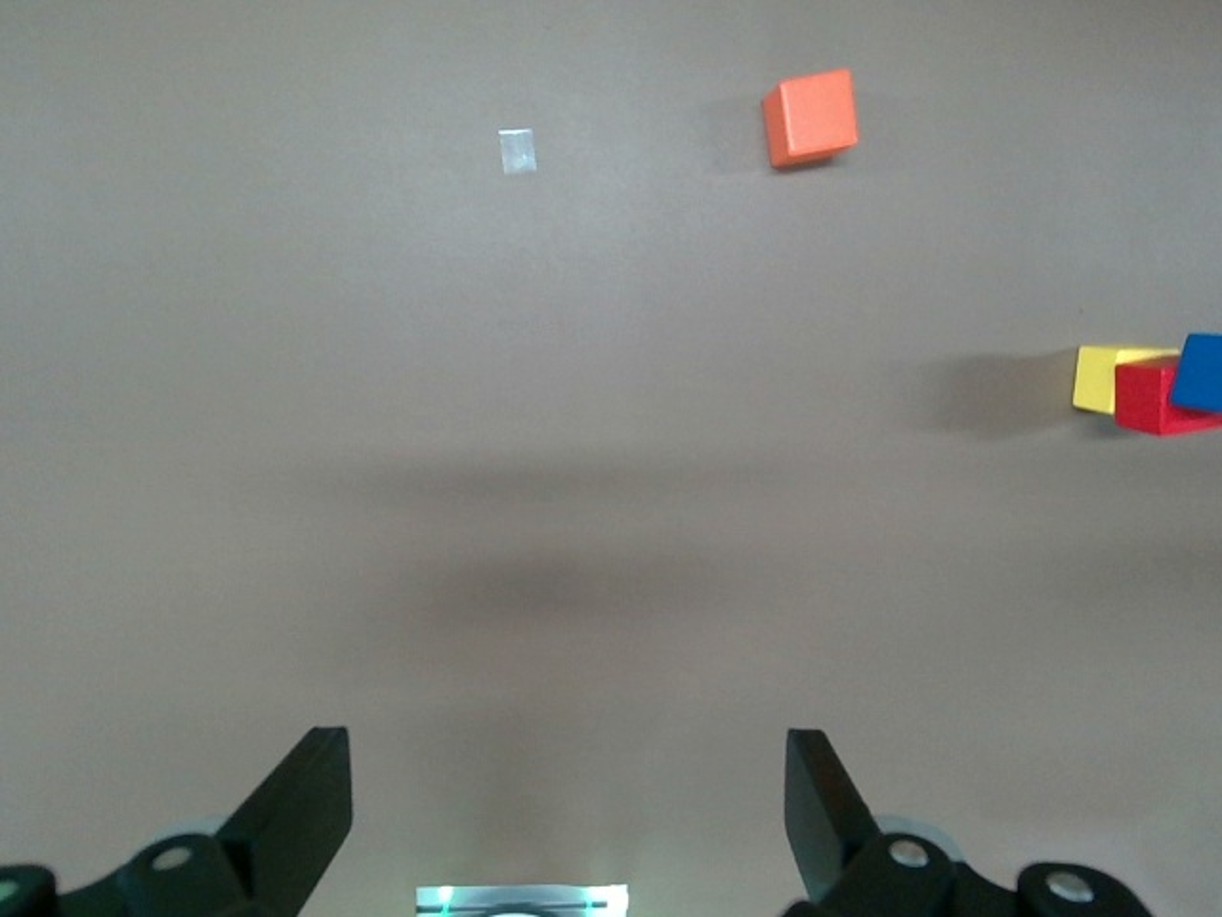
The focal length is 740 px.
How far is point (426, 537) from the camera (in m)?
0.605
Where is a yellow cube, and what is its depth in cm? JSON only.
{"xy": [1096, 358], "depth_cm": 58.3}
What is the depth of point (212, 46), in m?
0.513
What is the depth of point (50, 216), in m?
0.532
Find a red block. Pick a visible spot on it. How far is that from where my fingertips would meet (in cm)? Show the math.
Where the fingertips would meet: pixel (570, 746), depth ~ 16.4 cm
Red block: pixel (1142, 383), depth ~ 53.3 cm
Forward = object depth - fingertip depth = 53.3 - 16.4 = 36.9 cm
Right of the fingertips ~ 39.3 cm
Down from the fingertips ~ -12.3 cm
Total distance = sqrt(forward**2 + right**2 + down**2) = sqrt(36.9**2 + 39.3**2 + (-12.3)**2) = 55.3 cm
